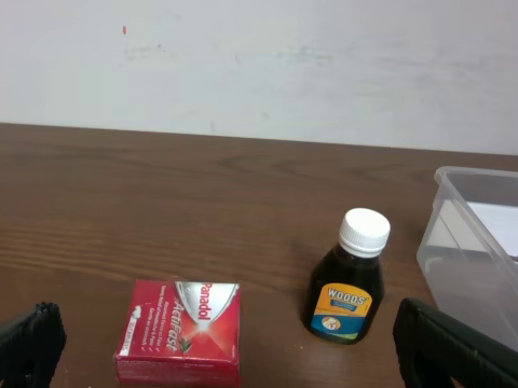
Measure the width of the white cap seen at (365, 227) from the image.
29mm
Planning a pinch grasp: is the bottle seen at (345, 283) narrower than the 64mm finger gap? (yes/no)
yes
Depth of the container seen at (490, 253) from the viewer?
238mm
